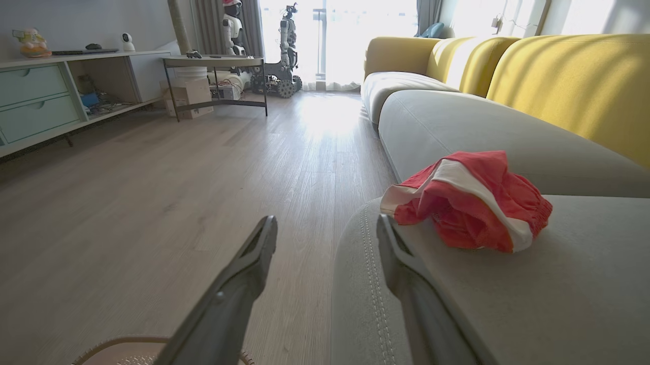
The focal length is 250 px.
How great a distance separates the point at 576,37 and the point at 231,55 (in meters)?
3.171

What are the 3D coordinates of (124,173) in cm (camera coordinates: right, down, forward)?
(-101.2, -5.2, 126.9)

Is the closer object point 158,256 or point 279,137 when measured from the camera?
point 158,256

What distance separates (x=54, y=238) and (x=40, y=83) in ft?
3.127

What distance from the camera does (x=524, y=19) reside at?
168.0 centimetres

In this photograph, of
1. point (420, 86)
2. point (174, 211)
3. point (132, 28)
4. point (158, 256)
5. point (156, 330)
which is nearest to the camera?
point (156, 330)

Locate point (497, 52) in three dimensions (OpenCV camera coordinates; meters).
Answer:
(1.039, -0.787, 1.489)

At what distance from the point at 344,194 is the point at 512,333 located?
2.954 ft

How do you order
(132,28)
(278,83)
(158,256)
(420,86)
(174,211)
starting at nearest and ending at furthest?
(158,256)
(174,211)
(420,86)
(132,28)
(278,83)

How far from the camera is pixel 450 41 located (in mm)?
2156

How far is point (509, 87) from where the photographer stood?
4.183 feet

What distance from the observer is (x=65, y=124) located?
4.489ft

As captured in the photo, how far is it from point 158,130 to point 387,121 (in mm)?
1690

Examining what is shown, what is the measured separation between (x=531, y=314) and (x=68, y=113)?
6.749ft

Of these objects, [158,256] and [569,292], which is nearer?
[569,292]

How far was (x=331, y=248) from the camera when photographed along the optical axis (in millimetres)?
810

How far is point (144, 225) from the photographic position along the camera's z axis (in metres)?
0.901

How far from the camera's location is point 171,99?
212.4 cm

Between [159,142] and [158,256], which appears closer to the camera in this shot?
[158,256]

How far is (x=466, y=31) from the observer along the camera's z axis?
2.504 m

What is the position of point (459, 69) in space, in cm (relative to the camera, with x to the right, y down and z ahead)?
(97.7, -82.0, 180.4)

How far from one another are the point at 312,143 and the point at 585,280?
5.085ft

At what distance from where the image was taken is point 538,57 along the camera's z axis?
3.639 ft
